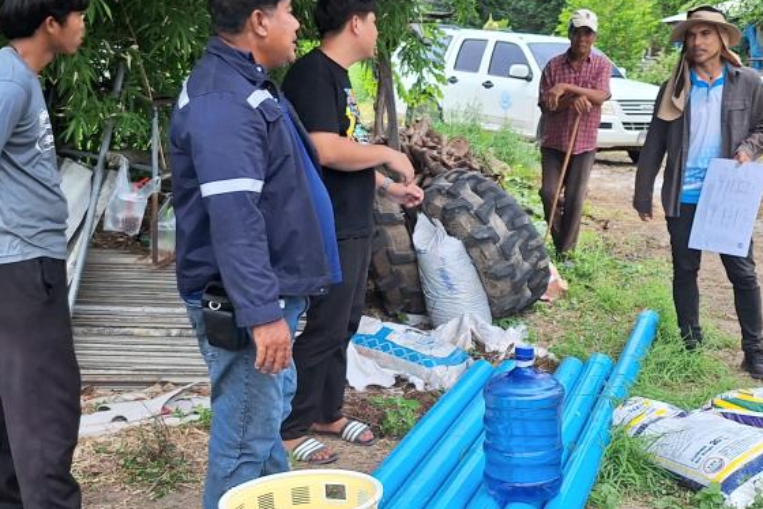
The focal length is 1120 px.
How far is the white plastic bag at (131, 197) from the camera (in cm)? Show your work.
Edge pixels: (125, 158), (104, 232)
Real size ≈ 36.5 cm
Size in pixels = sqrt((125 - 104)^2 + (232 - 158)^2) = 77 px
Distance = focal length * real size / size in pixels = 1120 * 36.5 / 77 = 530.9 cm
